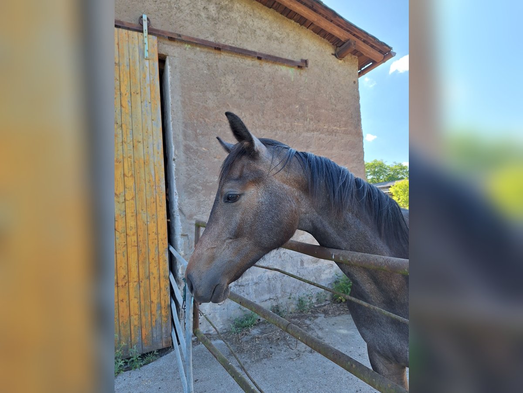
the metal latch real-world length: 0.36 m
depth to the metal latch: 2.47 m
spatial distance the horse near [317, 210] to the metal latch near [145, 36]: 2.17 m
